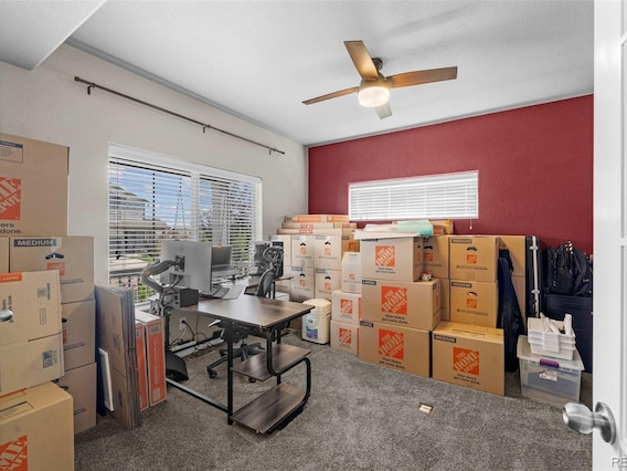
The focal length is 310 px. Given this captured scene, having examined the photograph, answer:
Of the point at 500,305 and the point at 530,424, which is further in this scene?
the point at 500,305

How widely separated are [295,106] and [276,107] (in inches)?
9.0

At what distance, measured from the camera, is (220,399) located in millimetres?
2359

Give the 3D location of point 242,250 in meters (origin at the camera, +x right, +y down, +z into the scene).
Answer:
(-0.96, 0.20, 4.22)

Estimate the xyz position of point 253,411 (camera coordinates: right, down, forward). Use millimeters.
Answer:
(-406, 1205, 2121)

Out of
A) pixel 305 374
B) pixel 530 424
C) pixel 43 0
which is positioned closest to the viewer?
pixel 43 0

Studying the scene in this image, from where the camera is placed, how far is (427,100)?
330cm

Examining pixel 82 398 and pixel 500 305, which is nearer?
pixel 82 398

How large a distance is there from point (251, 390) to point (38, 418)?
1288 millimetres

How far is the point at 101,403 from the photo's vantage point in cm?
221

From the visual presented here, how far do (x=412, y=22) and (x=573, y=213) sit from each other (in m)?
2.64

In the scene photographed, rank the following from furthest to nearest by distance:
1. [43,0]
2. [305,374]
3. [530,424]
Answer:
[305,374]
[530,424]
[43,0]

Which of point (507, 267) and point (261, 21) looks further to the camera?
point (507, 267)

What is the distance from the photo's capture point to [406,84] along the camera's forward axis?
7.66 ft

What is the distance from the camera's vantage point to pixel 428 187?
406 cm

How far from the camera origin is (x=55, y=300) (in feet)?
6.19

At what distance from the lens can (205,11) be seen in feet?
6.86

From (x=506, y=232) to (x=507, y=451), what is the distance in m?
2.47

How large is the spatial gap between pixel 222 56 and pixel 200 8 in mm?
563

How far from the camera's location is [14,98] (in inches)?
89.9

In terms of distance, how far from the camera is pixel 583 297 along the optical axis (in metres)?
2.83

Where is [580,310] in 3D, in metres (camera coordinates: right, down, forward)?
(2.59, 0.72, 2.84)

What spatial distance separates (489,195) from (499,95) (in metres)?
1.10
